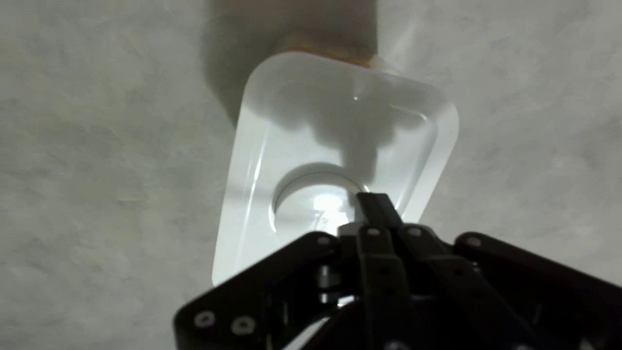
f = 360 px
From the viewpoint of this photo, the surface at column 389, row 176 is 20 cm away.
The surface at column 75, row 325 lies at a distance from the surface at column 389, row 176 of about 50 cm.
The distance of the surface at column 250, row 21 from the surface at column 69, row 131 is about 21 cm.
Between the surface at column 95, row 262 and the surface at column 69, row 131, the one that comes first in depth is the surface at column 69, row 131.
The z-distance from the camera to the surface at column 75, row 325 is 48 cm.
